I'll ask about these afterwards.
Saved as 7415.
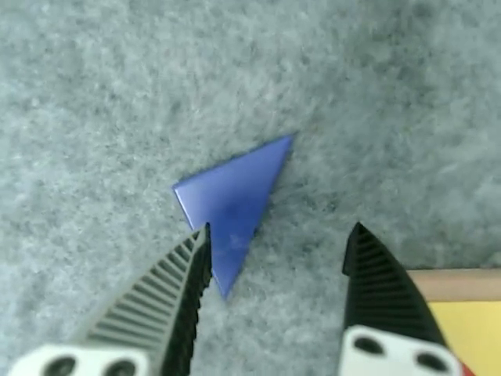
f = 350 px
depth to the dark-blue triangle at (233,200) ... 132 mm
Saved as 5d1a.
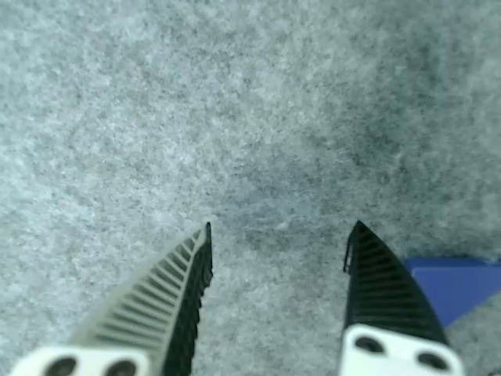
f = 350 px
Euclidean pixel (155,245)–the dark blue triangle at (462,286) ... 123 mm
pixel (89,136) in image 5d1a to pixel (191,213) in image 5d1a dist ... 45 mm
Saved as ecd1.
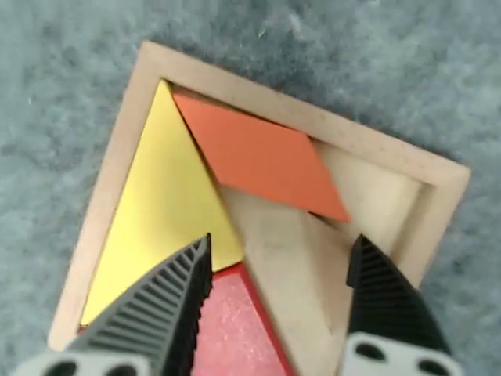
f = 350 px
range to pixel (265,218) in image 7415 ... 141 mm
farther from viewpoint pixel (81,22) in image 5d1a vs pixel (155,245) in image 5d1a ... pixel (155,245) in image 5d1a
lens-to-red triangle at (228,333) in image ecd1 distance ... 138 mm
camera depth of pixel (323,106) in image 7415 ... 136 mm
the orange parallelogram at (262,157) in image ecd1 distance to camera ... 124 mm
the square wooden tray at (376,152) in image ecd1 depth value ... 123 mm
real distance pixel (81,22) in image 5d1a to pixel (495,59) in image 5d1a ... 136 mm
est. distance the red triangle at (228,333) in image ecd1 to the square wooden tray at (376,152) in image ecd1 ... 87 mm
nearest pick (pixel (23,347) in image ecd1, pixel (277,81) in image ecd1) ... pixel (277,81) in image ecd1
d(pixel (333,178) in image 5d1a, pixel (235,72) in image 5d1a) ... 52 mm
